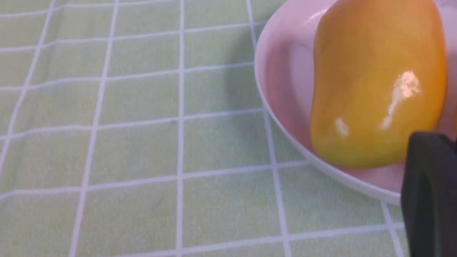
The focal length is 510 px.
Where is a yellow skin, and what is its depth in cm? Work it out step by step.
Location: (381, 73)
Endpoints: (315, 69), (446, 75)
Size in the image = √((446 - 315)² + (75 - 69)²) = 131 px
Real size ≈ 6.2 cm
Depth = focal length · real size / size in the image = 510 · 6.2 / 131 = 24.1 cm
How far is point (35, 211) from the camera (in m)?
0.252
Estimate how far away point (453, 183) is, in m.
0.088
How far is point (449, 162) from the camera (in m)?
0.096
